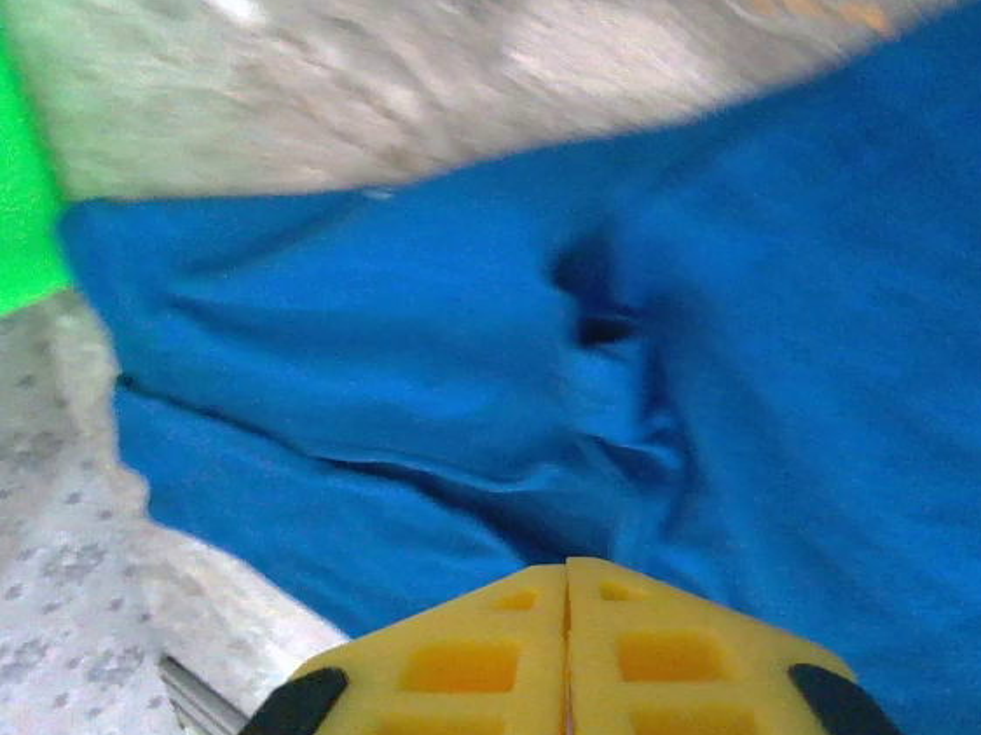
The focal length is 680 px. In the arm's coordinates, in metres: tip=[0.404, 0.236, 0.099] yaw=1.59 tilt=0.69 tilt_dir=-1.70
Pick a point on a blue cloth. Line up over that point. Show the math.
Blue cloth: pixel (774, 353)
Spot straight below the gripper: (790, 398)
Gap right in the image ≈ -0.004 m
Gap up in the image ≈ 0.010 m
Image right, in the arm's axes = (cos(yaw), sin(yaw)) = (cos(1.59), sin(1.59)) = (-0.019, 1.000)
Image up, in the arm's axes = (-sin(yaw), cos(yaw)) = (-1.000, -0.019)
Move = gap right × image right + gap up × image up = -0.004 × (-0.019, 1.000) + 0.010 × (-1.000, -0.019) = (-0.010, -0.004) m
New position = tip + move = (0.404, 0.236) + (-0.010, -0.004) = (0.394, 0.232) m
Distance to move = √((-0.010)² + (-0.004)²) = 0.011 m
Lined up already (within 0.02 m)? 0.011 < 0.02, so yes
